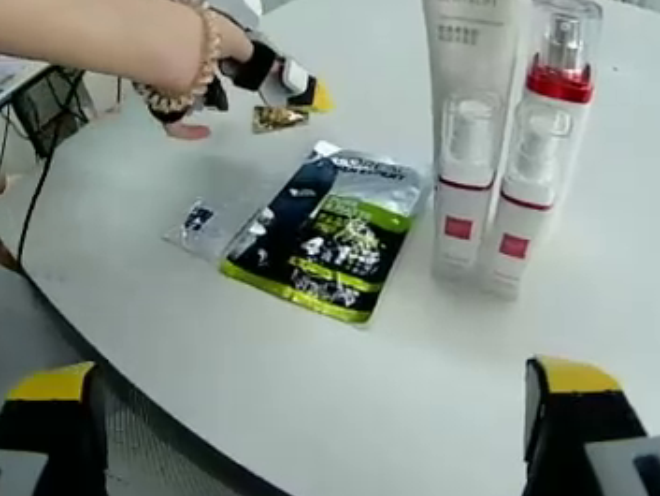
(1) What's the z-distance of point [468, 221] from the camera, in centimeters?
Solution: 19.9 centimeters
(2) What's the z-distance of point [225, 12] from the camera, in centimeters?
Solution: 23.1 centimeters
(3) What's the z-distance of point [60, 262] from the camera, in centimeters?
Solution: 30.5 centimeters
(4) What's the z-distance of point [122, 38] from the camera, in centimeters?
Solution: 16.4 centimeters
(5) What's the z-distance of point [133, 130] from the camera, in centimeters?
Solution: 45.9 centimeters
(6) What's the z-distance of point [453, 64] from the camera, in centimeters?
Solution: 18.8 centimeters
